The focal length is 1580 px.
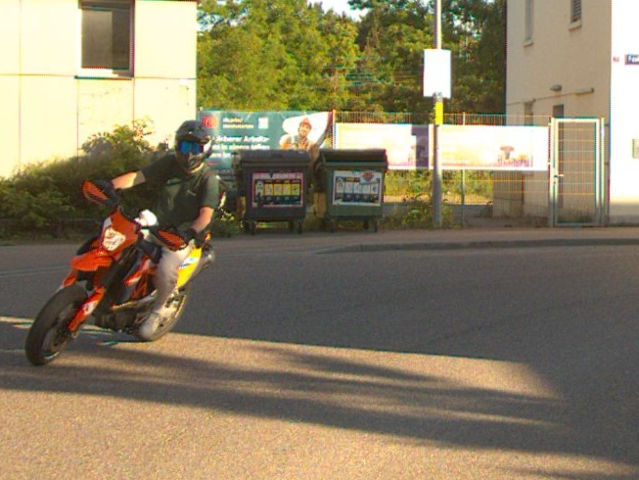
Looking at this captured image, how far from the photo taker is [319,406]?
380 inches

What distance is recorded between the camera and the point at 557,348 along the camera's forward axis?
12787mm

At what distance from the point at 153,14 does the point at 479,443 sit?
69.0 ft

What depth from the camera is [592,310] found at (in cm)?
1586

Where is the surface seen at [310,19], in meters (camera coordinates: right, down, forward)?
(-0.36, -8.48, 63.80)

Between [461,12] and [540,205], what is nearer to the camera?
[540,205]

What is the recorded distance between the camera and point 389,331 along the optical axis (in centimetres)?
1364

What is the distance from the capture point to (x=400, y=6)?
67597mm

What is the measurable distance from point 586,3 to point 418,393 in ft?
77.5

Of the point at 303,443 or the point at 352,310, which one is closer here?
the point at 303,443

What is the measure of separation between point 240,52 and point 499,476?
4649cm

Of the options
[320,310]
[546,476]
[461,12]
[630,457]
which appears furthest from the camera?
[461,12]

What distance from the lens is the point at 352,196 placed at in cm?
2858

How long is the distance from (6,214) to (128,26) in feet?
23.6

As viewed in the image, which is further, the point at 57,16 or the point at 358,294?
the point at 57,16

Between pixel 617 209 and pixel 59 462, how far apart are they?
2390cm

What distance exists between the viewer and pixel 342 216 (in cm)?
2863

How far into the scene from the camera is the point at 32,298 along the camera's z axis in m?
15.5

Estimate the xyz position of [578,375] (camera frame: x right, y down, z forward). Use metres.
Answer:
(1.85, 0.93, 11.22)

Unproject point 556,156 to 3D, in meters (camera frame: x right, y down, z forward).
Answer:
(4.61, -1.55, 30.51)

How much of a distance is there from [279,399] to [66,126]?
19.4 metres

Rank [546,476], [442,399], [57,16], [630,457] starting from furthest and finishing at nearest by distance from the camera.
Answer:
[57,16], [442,399], [630,457], [546,476]

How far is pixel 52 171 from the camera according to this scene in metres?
27.8
